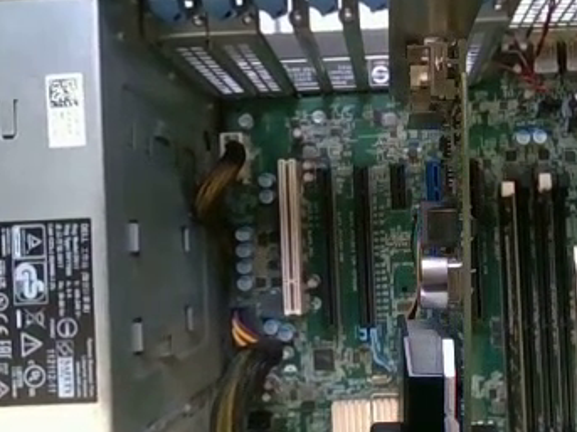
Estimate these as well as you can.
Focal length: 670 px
Along the viewing direction, how far away is point (248,52)? Looks like 30.6 centimeters.
What's the camera's distance to point (153,158)? Its depth is about 29.5 centimeters.
Give me the range from the camera to point (155,421). Approximately 27.8 centimeters.
Camera distance of point (182,157)? It's 33.3 centimeters away.
I need to know which of point (381,392) and point (106,311) is farther from the camera. Point (381,392) is further away.
Report the depth value at point (542,172). Close to 35.6 centimeters.
